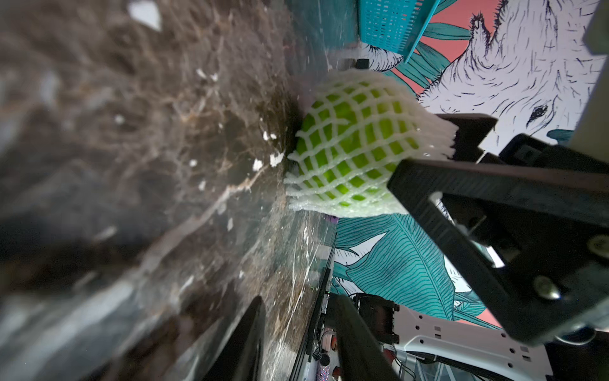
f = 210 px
To bring the tool in line with the fruit, nudge it right.
The approach-axis offset between the TCP and the fruit is thirty-eight millimetres.
